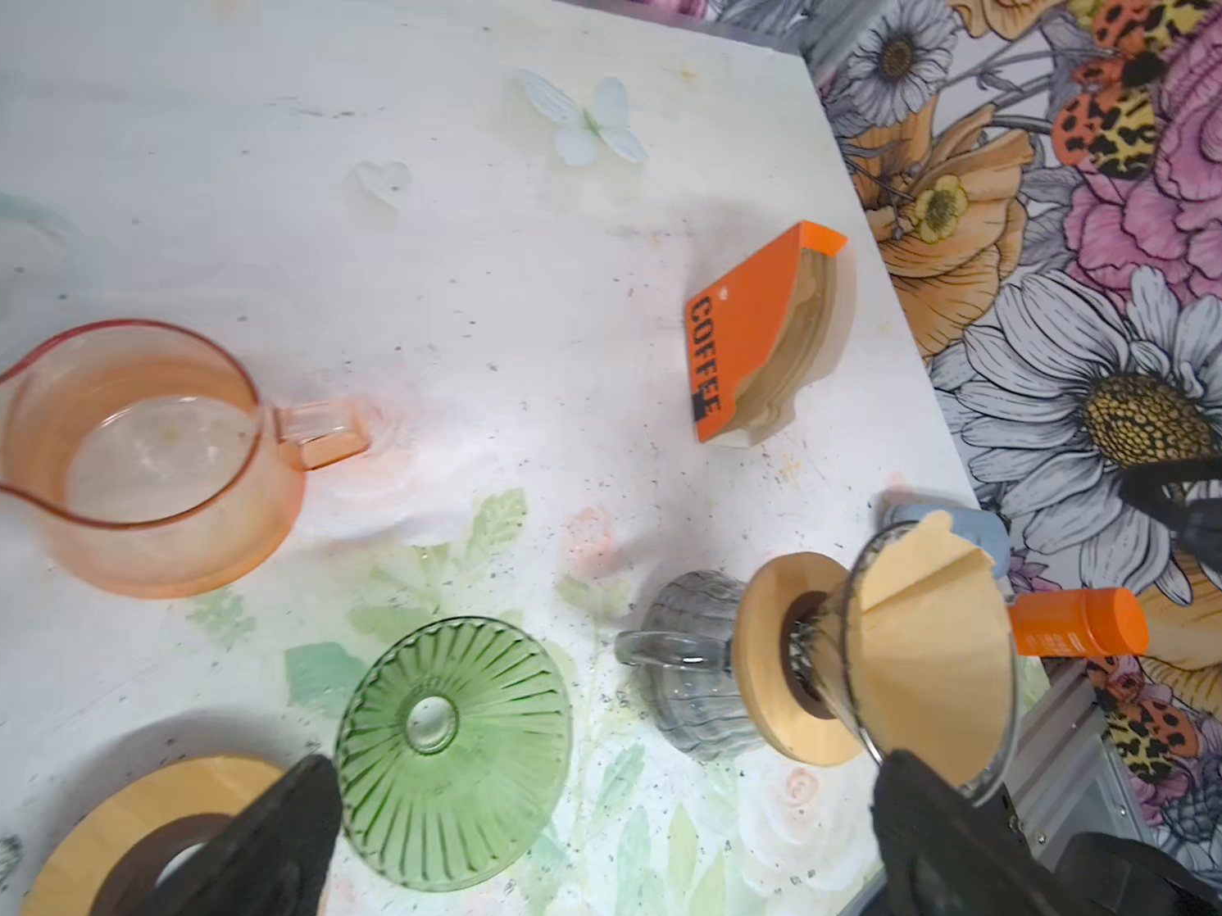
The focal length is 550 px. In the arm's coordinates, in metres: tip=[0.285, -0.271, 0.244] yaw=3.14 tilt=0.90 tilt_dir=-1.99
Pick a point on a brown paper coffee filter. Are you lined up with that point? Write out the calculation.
Brown paper coffee filter: at (930, 646)
Spot straight below the gripper: (424, 725)
Offset right in the picture ≈ 0.203 m
Offset up in the picture ≈ 0.028 m
Picture right, in the arm's axes = (cos(yaw), sin(yaw)) = (cos(3.14), sin(3.14)) = (-1.000, 0.002)
Picture up, in the arm's axes = (-sin(yaw), cos(yaw)) = (-0.002, -1.000)
Move = offset right · picture right + offset up · picture up = 0.203 · (-1.000, 0.002) + 0.028 · (-0.002, -1.000) = (-0.203, -0.028) m
Goal = tip + move = (0.285, -0.271) + (-0.203, -0.028) = (0.082, -0.299) m
Distance to move = √((-0.203)² + (-0.028)²) = 0.205 m
Lined up (within 0.02 m)? 0.205 ≥ 0.02, so no
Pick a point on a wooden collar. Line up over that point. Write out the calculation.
Wooden collar: at (772, 673)
Spot straight below the gripper: (424, 725)
Offset right in the picture ≈ 0.154 m
Offset up in the picture ≈ 0.018 m
Picture right, in the arm's axes = (cos(yaw), sin(yaw)) = (cos(3.14), sin(3.14)) = (-1.000, 0.002)
Picture up, in the arm's axes = (-sin(yaw), cos(yaw)) = (-0.002, -1.000)
Move = offset right · picture right + offset up · picture up = 0.154 · (-1.000, 0.002) + 0.018 · (-0.002, -1.000) = (-0.154, -0.018) m
Goal = tip + move = (0.285, -0.271) + (-0.154, -0.018) = (0.131, -0.289) m
Distance to move = √((-0.154)² + (-0.018)²) = 0.155 m
Already lined up (within 0.02 m)? 0.155 ≥ 0.02, so no
